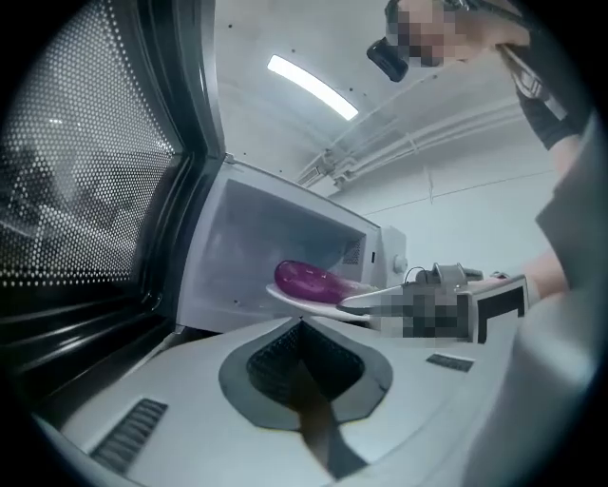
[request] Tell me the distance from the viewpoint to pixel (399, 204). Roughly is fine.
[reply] 76 inches.
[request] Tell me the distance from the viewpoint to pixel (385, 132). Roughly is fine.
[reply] 73 inches.
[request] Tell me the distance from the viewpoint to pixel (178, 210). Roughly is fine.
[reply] 4 inches.
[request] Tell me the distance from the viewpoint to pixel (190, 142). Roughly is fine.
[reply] 4 inches.
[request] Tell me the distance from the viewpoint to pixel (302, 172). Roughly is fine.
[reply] 115 inches.
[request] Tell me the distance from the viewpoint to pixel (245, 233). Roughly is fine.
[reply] 16 inches.
